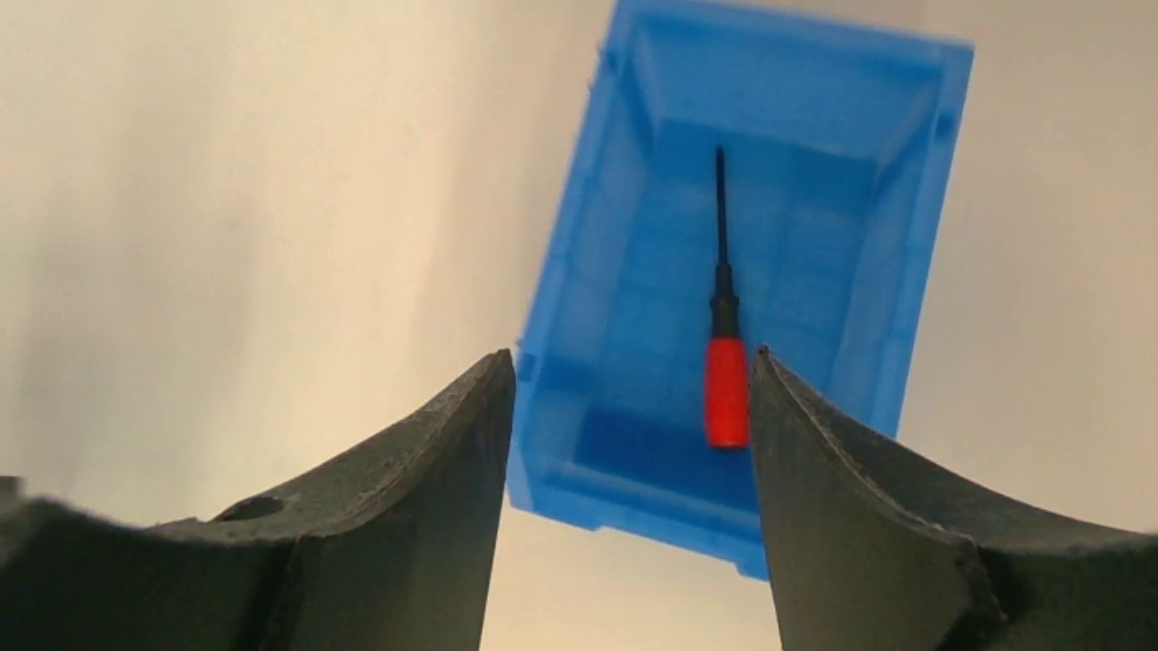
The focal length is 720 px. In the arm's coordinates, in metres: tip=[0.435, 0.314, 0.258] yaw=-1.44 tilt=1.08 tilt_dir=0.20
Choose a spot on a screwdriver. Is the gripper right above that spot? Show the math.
Screwdriver: pixel (726, 370)
Going straight down, the gripper lands at: (695, 404)
Offset right in the picture ≈ 0.016 m
Offset up in the picture ≈ 0.017 m
Picture right, in the arm's axes = (cos(yaw), sin(yaw)) = (cos(-1.44), sin(-1.44)) = (0.130, -0.991)
Picture up, in the arm's axes = (-sin(yaw), cos(yaw)) = (0.991, 0.130)
Move = offset right * picture right + offset up * picture up = 0.016 * (0.130, -0.991) + 0.017 * (0.991, 0.130) = (0.019, -0.014) m
Target = tip + move = (0.435, 0.314) + (0.019, -0.014) = (0.454, 0.300) m
Distance to move = sqrt(0.019^2 + (-0.014)^2) = 0.024 m
Lined up (within 0.02 m)? 0.024 >= 0.02, so no
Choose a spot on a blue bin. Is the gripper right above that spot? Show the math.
Blue bin: pixel (824, 99)
Going straight down, the gripper lands at: (695, 404)
Offset right in the picture ≈ 0.067 m
Offset up in the picture ≈ 0.142 m
Picture right, in the arm's axes = (cos(yaw), sin(yaw)) = (cos(-1.44), sin(-1.44)) = (0.130, -0.991)
Picture up, in the arm's axes = (-sin(yaw), cos(yaw)) = (0.991, 0.130)
Move = offset right * picture right + offset up * picture up = 0.067 * (0.130, -0.991) + 0.142 * (0.991, 0.130) = (0.149, -0.048) m
Target = tip + move = (0.435, 0.314) + (0.149, -0.048) = (0.584, 0.266) m
Distance to move = sqrt(0.149^2 + (-0.048)^2) = 0.157 m
Lined up (within 0.02 m)? 0.157 >= 0.02, so no
